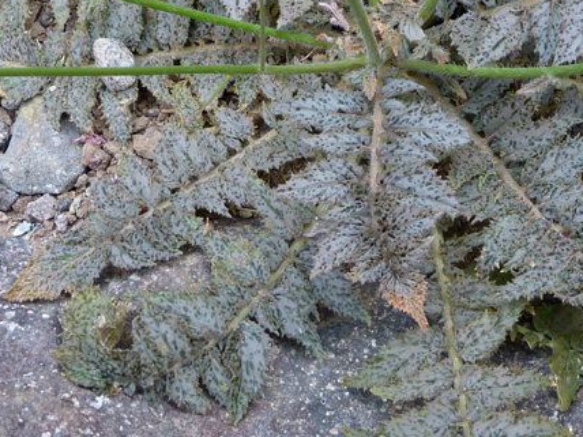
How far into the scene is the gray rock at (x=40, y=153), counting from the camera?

Approximately 0.313 meters.

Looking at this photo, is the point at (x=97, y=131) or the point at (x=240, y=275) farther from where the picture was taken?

The point at (x=97, y=131).

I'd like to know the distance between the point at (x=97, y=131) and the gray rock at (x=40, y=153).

Approximately 0.018 meters.

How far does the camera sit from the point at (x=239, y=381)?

Approximately 0.243 meters.

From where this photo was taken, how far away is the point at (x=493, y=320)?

Approximately 0.251 meters.

